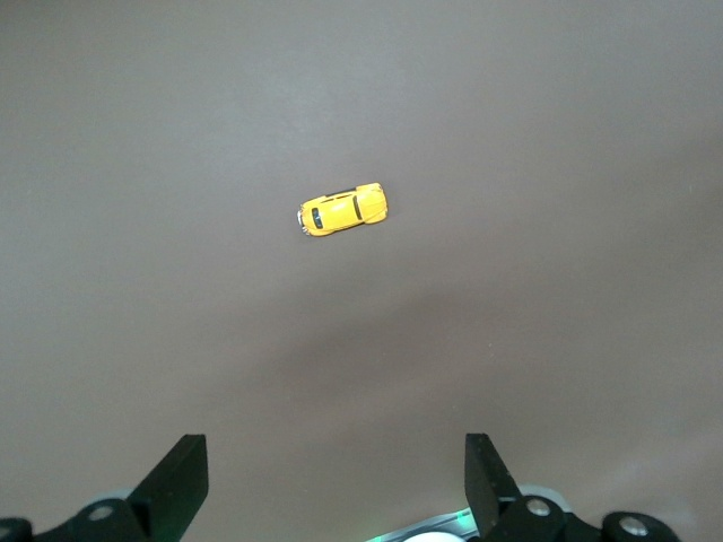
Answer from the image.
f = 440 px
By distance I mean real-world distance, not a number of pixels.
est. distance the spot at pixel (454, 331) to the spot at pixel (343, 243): 195 mm.
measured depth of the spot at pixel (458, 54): 523 mm.
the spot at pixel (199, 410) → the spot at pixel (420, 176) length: 432 mm.
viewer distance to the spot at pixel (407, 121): 537 mm.
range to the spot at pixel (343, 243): 564 mm.
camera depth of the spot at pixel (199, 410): 598 mm.
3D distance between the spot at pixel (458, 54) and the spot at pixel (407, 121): 98 mm.
